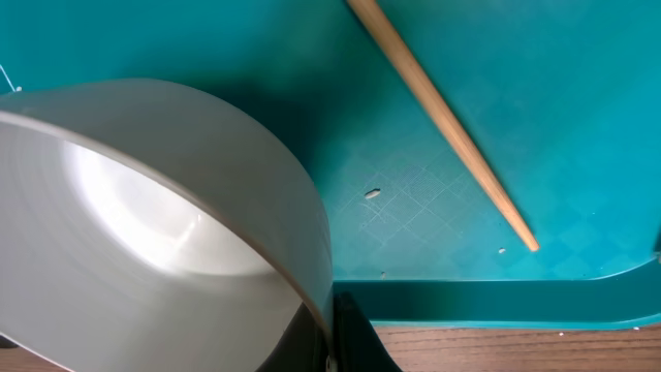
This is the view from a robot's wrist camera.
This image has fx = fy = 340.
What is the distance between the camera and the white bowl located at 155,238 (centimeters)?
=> 14.7cm.
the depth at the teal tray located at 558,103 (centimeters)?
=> 11.4cm.
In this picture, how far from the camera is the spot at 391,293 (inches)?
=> 6.3in.
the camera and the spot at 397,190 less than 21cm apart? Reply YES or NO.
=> YES.
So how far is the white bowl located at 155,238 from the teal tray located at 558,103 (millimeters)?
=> 167mm.
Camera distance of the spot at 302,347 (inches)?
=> 2.4in.
